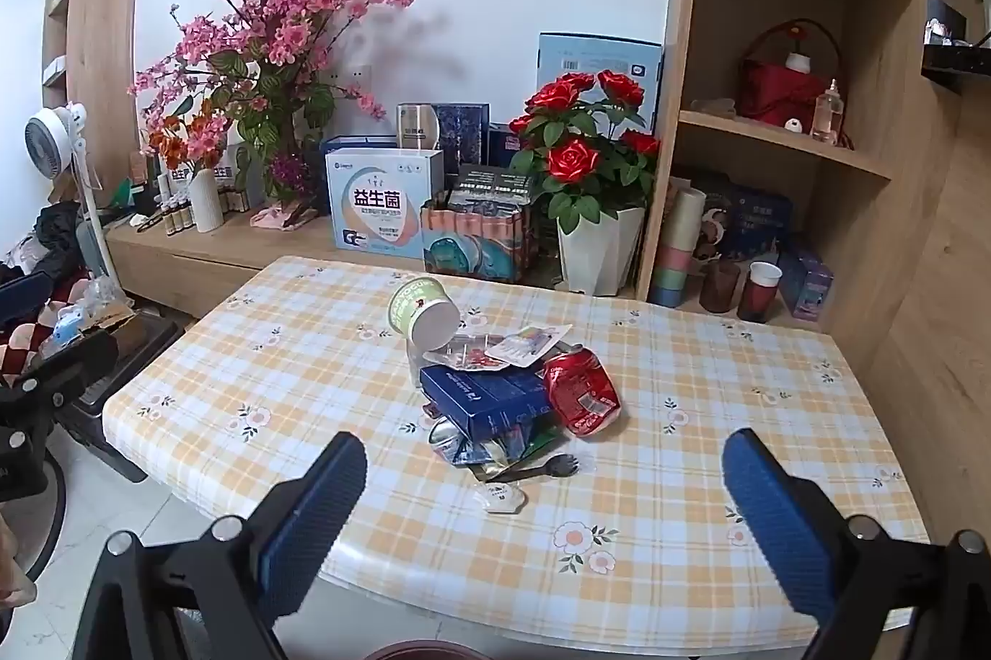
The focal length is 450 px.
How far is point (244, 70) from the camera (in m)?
0.850
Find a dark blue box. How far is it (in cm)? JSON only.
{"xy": [483, 404], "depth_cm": 46.2}
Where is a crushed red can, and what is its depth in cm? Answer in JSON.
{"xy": [580, 391], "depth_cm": 52.1}
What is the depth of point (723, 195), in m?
0.870
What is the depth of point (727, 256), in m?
1.007
